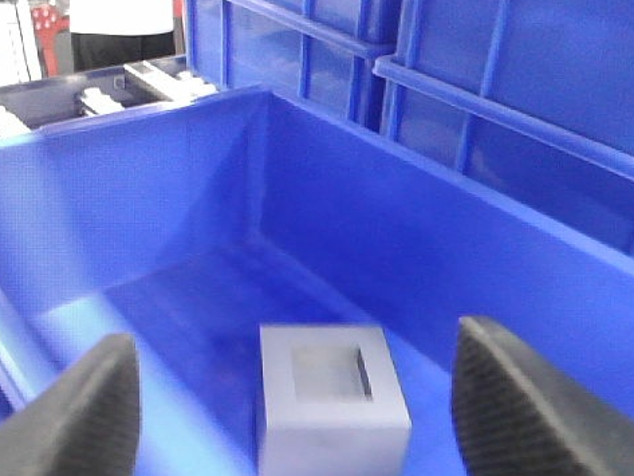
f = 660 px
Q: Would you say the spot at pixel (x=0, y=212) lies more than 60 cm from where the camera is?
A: nope
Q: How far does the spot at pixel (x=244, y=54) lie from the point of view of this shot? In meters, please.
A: around 0.959 m
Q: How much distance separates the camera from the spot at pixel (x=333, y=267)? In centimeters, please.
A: around 63.2 cm
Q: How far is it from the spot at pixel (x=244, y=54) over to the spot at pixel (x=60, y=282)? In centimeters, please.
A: around 51.3 cm
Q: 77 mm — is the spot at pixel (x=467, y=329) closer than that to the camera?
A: nope
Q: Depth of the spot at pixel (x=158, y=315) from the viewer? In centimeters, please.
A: around 58.2 cm
